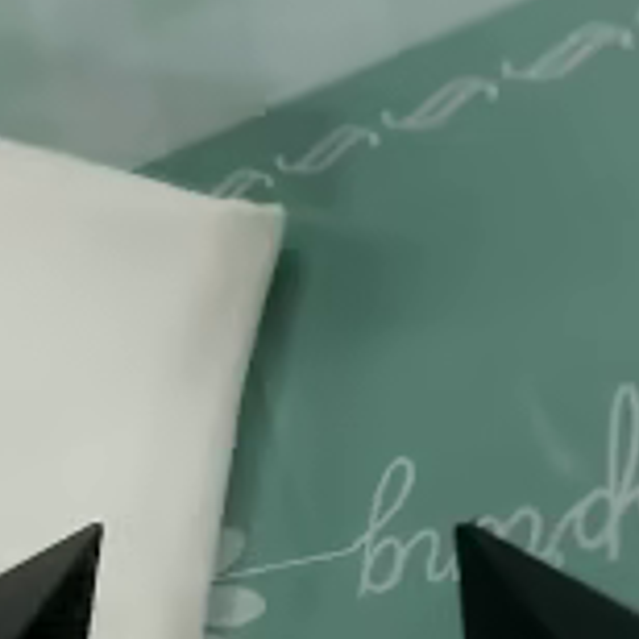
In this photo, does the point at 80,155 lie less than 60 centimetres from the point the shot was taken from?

Yep.

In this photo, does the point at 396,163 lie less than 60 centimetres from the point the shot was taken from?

Yep.

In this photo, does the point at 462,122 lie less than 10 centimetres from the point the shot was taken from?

Nope.

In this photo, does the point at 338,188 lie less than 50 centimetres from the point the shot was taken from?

Yep.

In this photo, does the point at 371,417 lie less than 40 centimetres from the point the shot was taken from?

Yep.

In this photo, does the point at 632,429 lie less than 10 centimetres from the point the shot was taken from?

Nope.

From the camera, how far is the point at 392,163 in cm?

27.1

